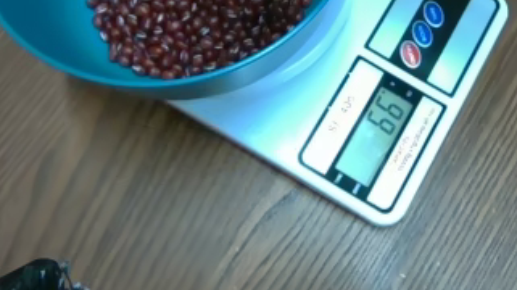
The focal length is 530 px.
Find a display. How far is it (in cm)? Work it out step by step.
Position in the image: (388, 111)
Edge pixels: (351, 177), (397, 95)
Span in pixels = sqrt((397 - 351)^2 + (177 - 95)^2) = 94 px
Actual span ≈ 5.0 cm
Depth = focal length * actual span / span in pixels = 530 * 5.0 / 94 = 28.2 cm
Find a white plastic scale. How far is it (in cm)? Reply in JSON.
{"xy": [345, 118], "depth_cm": 27.7}
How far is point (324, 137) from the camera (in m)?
0.274
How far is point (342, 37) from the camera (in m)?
0.288
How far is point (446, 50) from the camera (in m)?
0.292
